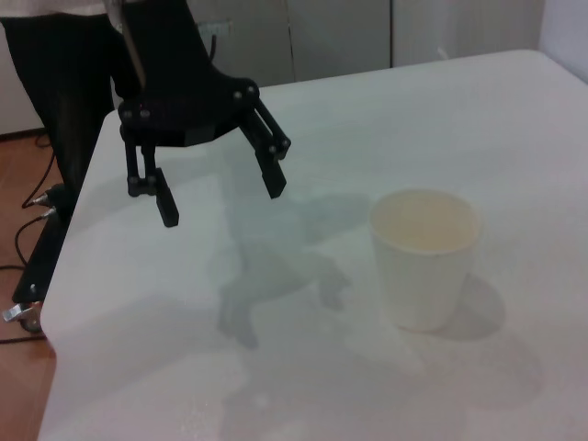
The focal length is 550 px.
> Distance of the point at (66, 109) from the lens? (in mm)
Close to 1437 millimeters.
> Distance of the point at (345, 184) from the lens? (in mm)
Close to 569 millimeters.
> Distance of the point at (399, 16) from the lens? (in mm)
Close to 1680 millimeters.
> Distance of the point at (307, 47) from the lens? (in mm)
Close to 1808 millimeters.
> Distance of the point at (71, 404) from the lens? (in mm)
Close to 379 millimeters.
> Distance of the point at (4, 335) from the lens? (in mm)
Close to 1473 millimeters.
